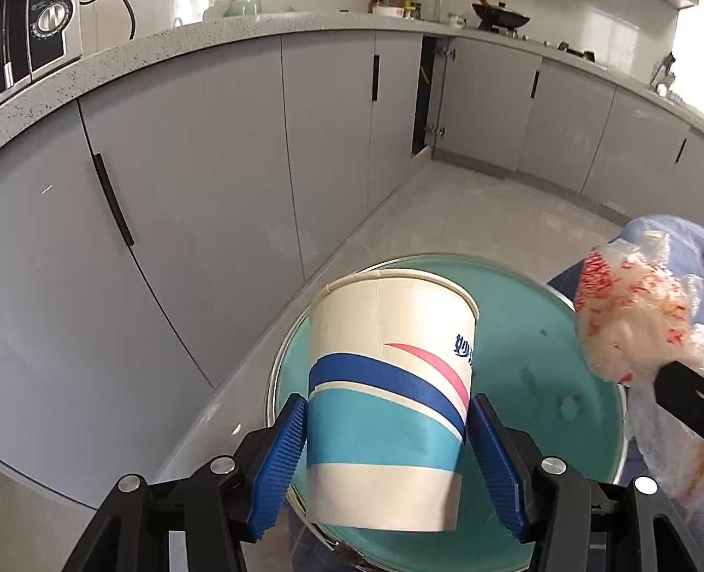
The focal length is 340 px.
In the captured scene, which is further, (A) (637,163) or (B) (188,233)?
(A) (637,163)

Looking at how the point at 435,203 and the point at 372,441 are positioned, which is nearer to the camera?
the point at 372,441

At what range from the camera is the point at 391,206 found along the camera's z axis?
1389mm

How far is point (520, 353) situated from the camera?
25.7cm

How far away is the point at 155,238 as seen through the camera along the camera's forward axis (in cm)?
46.0

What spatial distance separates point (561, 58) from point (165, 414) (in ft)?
6.298

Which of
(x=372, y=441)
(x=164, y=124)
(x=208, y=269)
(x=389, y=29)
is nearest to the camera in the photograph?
(x=372, y=441)

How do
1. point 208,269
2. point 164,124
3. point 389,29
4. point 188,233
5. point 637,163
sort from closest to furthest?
1. point 164,124
2. point 188,233
3. point 208,269
4. point 389,29
5. point 637,163

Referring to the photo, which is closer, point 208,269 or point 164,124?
point 164,124

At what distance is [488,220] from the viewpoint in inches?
53.75

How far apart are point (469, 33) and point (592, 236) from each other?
45.87 inches

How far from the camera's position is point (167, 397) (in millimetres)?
578

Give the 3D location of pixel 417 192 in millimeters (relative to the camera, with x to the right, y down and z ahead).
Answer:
(295, -436, 1499)

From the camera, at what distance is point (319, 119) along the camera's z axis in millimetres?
729

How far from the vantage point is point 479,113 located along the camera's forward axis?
1.463 m

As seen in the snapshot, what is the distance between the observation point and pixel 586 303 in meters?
0.115

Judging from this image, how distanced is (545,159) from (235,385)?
5.560ft

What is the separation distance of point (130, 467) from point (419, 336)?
700mm

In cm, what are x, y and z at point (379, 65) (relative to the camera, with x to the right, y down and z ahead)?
(6.4, -65.9, 84.4)

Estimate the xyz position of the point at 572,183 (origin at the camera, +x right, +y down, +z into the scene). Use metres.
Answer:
(1.130, -0.568, 1.432)

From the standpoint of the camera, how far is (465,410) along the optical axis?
0.341 feet

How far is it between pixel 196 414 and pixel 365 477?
743mm

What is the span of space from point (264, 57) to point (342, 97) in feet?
1.022
